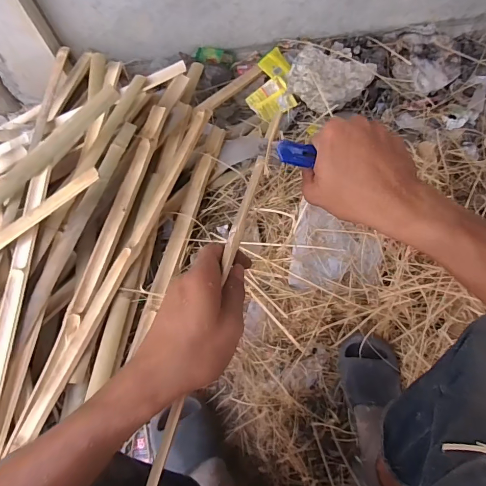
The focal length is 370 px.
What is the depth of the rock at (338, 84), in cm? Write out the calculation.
Edge pixels: (292, 62), (369, 84)
True span ≈ 22.7 cm
Span in the image = √((369 − 292)² + (84 − 62)²) = 80 px
Depth = focal length × true span ÷ span in the image = 370 × 22.7 ÷ 80 = 105.0 cm
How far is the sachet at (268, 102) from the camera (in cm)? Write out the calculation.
Edge pixels: (250, 109), (286, 86)
True span ≈ 12.5 cm
Span in the image = √((286 − 250)² + (109 − 86)²) = 43 px
Depth = focal length × true span ÷ span in the image = 370 × 12.5 ÷ 43 = 107.6 cm
